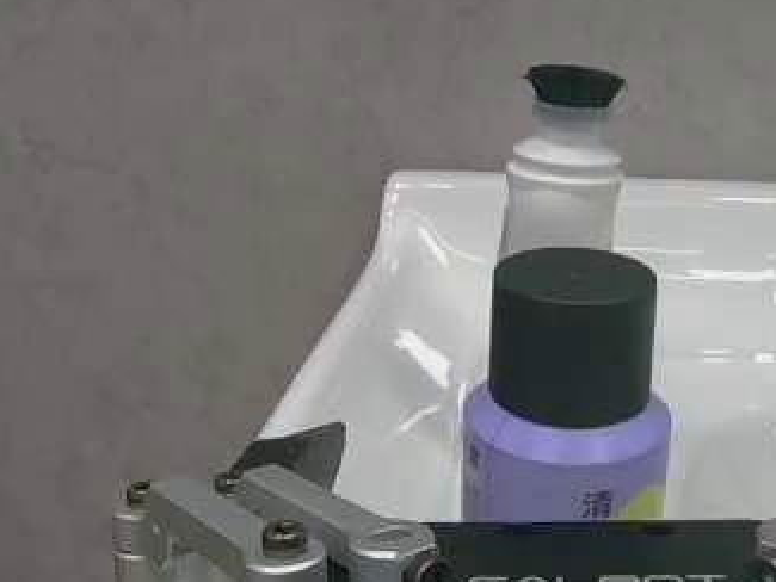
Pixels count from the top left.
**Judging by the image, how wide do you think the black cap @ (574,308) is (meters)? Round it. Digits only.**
0.03

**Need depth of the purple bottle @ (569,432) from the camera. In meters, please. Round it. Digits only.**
0.18

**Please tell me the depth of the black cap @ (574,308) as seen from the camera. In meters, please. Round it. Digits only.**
0.18

